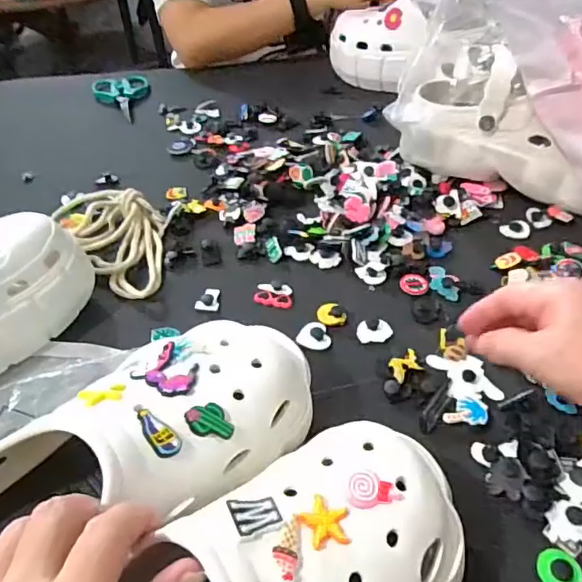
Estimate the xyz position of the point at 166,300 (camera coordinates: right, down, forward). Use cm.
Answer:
(-11.5, 0.8, 49.8)

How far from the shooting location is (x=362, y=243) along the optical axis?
0.518 m

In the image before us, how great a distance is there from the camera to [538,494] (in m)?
0.338

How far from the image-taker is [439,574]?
0.878ft

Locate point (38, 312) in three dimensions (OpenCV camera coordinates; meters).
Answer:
(-0.207, 0.018, 0.443)

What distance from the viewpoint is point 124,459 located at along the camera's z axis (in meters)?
0.259

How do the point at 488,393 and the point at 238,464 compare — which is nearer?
the point at 238,464

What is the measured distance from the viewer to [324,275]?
1.666 ft

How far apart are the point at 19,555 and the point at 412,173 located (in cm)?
51.4

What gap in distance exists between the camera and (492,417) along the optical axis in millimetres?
388

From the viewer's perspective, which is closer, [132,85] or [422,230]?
[422,230]

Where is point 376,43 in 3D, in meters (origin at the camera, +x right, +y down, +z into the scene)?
(0.120, -0.348, 0.759)

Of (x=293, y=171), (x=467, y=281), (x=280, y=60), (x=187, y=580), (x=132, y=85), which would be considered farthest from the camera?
(x=280, y=60)

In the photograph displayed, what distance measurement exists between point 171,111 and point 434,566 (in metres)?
0.672

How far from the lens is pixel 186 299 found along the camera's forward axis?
49.6 cm

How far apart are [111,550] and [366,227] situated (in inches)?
15.54

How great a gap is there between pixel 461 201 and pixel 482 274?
0.331 ft

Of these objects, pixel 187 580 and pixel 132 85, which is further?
pixel 132 85

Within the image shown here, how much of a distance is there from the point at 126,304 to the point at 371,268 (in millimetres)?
227

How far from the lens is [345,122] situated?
0.732 meters

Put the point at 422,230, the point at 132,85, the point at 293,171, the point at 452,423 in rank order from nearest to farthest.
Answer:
the point at 452,423
the point at 422,230
the point at 293,171
the point at 132,85

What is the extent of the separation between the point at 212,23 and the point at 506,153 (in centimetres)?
53.5

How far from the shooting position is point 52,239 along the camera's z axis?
446 mm
